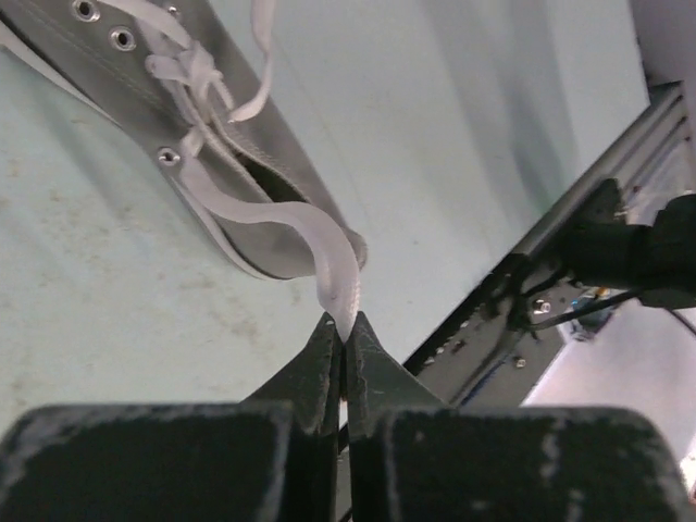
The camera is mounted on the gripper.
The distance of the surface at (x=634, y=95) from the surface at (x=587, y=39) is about 11.4cm.
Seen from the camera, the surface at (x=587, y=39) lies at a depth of 47.0cm.
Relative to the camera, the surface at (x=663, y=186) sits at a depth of 58.4cm.
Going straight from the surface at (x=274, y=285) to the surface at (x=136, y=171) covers 10.1cm.
